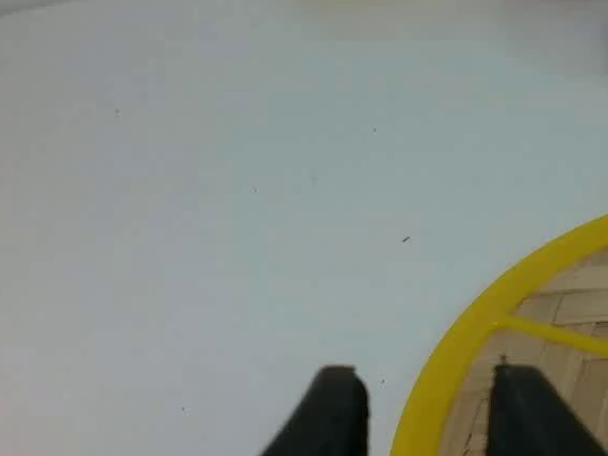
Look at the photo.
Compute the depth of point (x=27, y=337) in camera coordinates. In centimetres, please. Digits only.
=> 37.1
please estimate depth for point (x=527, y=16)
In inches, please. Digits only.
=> 17.5
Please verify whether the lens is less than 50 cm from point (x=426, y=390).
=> yep
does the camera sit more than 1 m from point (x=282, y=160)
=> nope
